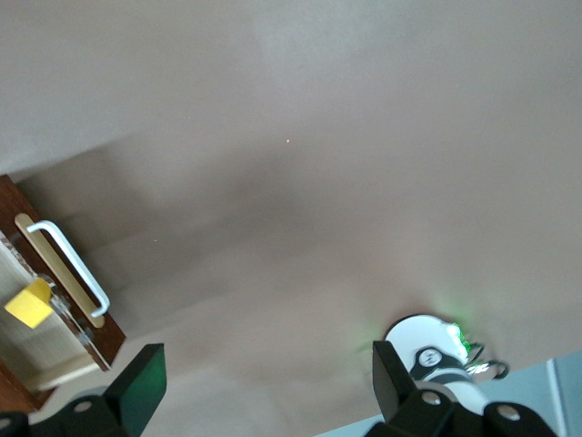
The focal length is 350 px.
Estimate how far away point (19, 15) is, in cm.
53.5
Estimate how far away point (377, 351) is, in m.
0.14
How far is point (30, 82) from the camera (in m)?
0.57
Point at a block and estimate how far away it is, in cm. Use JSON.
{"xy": [29, 303], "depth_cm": 51.5}
